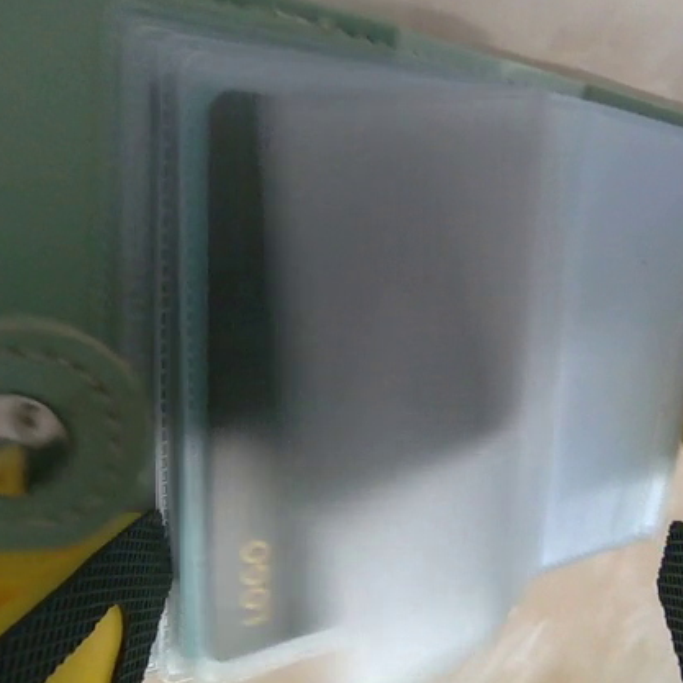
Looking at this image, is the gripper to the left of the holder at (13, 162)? no
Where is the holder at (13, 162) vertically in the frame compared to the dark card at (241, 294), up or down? up
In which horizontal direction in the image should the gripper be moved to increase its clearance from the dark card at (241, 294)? right
